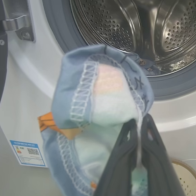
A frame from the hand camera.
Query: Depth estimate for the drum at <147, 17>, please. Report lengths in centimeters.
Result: about 57.0 centimeters
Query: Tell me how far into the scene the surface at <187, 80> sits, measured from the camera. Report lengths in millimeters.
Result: about 306 millimeters
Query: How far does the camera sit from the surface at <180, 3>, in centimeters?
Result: about 52.6 centimeters
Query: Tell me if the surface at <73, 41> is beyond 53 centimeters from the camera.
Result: no
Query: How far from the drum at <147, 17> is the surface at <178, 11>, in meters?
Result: about 0.111 meters
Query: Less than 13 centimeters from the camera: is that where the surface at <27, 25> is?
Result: no
